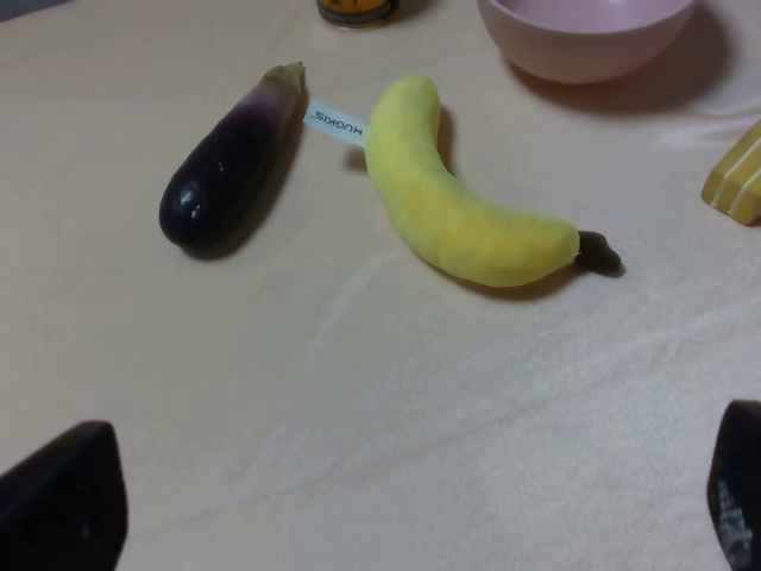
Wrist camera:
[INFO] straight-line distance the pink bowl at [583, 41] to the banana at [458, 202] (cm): 12.7
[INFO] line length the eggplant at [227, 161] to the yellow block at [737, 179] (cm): 29.7
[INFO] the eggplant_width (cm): 4.4
